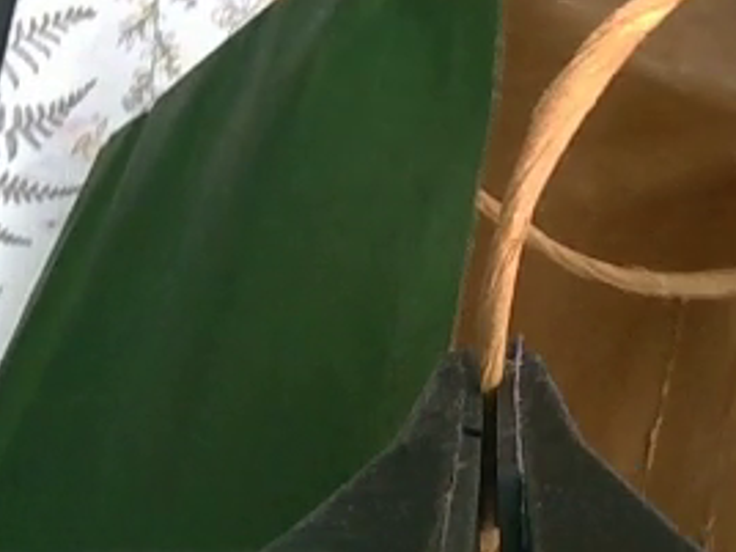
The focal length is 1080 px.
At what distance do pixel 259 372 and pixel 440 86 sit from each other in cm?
6.2

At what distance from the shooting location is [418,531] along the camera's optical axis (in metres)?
0.087

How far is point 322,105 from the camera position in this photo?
0.218 meters

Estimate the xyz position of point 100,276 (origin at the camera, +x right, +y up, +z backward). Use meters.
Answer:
(-0.076, 0.000, -0.323)

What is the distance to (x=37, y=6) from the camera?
43.4 cm

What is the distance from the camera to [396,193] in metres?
0.183

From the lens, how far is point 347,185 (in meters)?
0.200

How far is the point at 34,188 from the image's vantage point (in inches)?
16.65

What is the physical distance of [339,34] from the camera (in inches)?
8.71

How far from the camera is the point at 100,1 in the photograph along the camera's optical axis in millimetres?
441

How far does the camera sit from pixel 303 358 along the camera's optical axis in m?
0.189

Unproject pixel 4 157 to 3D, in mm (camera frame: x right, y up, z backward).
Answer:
(-135, 45, -421)

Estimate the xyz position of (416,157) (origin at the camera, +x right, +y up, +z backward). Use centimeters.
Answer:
(0.8, 2.0, -18.1)

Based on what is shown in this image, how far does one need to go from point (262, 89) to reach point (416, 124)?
7.8 cm

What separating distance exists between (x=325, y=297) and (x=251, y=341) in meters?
0.026

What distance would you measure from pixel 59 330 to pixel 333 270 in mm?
167

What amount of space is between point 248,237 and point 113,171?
0.151 metres
